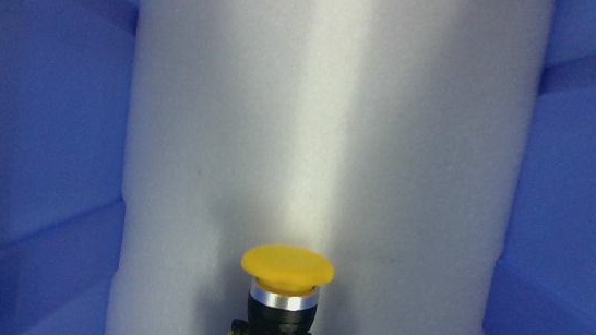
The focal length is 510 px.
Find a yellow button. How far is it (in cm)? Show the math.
Pixel: (290, 271)
Edges: (243, 258), (330, 280)
Span in the image = √((330 - 243)² + (280 - 258)²) = 90 px
True span ≈ 3.9 cm
Depth = focal length × true span / span in the image = 510 × 3.9 / 90 = 22.1 cm
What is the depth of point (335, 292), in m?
0.25
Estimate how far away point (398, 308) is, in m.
0.25
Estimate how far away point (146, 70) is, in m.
0.24
